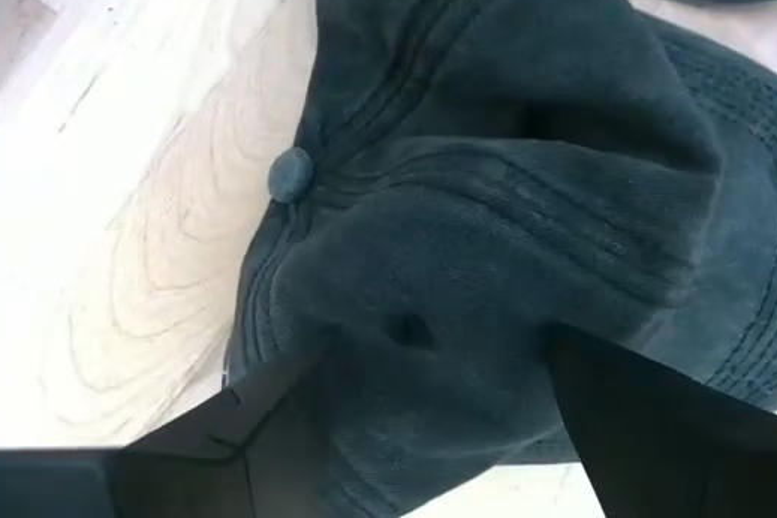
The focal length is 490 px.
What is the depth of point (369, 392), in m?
0.119
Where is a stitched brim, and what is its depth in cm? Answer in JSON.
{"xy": [756, 336], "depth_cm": 15.9}
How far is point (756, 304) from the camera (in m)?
0.158
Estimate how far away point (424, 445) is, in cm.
12.1
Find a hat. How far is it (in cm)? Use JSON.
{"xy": [554, 166], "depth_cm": 11.5}
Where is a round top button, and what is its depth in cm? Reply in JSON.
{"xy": [291, 171], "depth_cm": 14.8}
